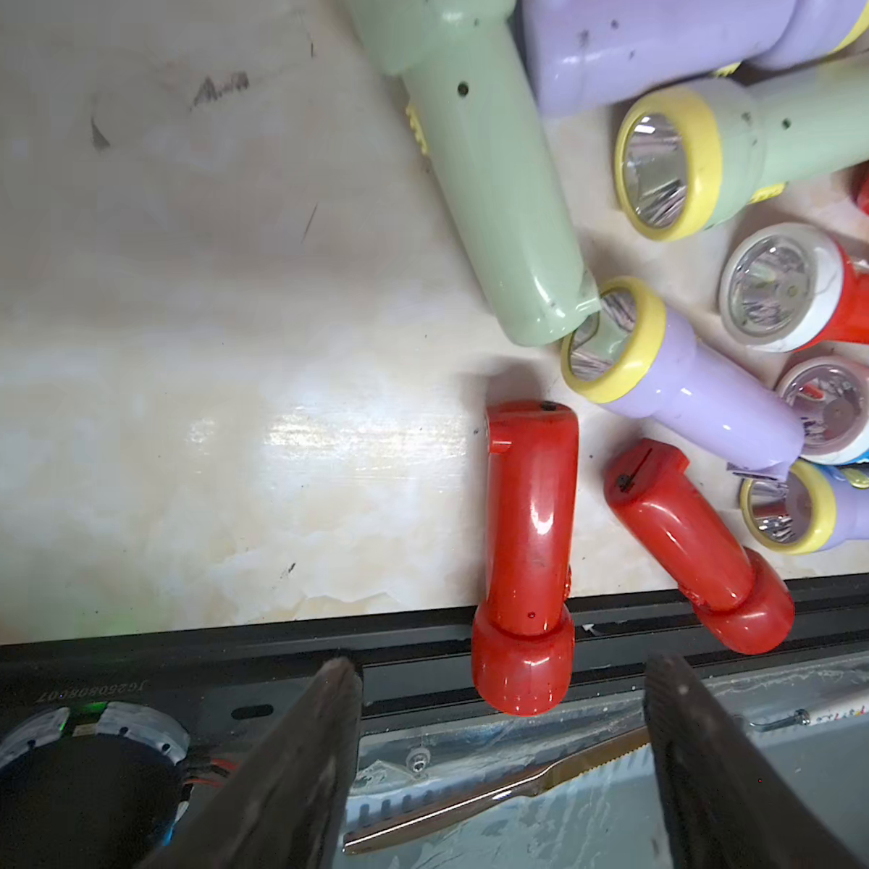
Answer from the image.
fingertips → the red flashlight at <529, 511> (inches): 3.7
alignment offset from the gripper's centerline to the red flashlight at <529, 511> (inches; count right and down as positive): (0.5, 1.0)
